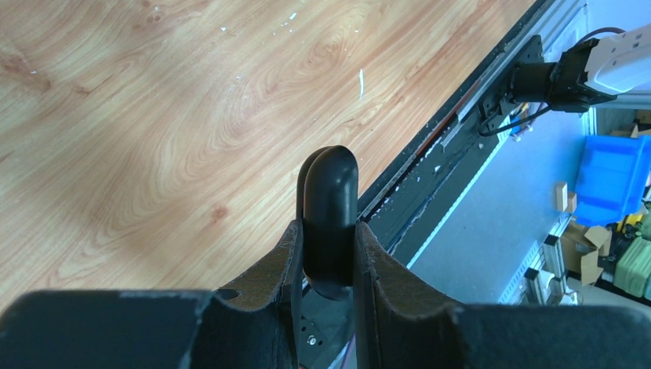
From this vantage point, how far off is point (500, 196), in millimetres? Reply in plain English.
Approximately 637 millimetres.
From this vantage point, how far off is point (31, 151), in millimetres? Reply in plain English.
Approximately 233 millimetres.
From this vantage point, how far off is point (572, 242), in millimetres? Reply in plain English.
Approximately 3075 millimetres.
